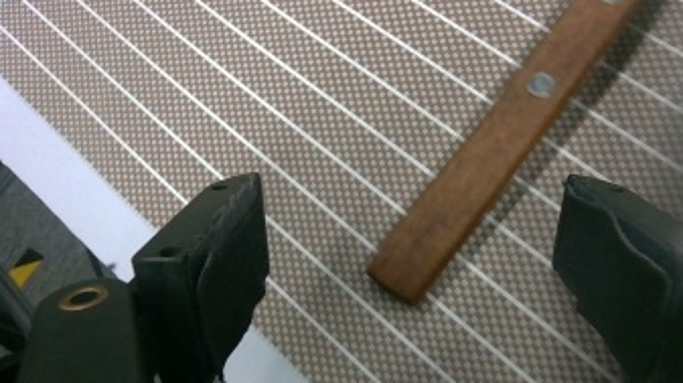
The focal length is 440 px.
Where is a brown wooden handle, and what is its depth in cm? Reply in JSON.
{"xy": [422, 242], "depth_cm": 10.8}
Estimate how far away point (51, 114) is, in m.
0.15
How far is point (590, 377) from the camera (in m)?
0.10
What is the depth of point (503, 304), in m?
0.11
